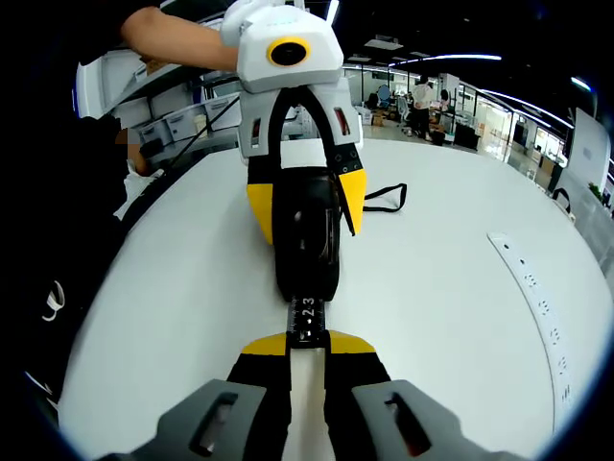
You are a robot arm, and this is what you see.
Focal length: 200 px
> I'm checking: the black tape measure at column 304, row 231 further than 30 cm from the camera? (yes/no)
no
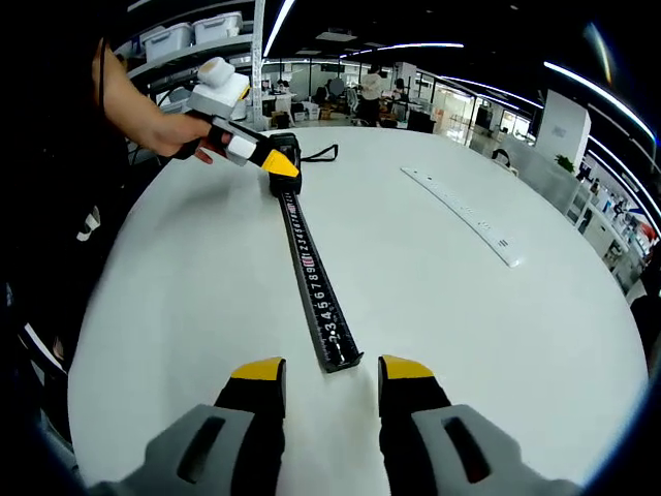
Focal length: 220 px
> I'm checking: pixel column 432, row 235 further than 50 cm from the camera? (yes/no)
no
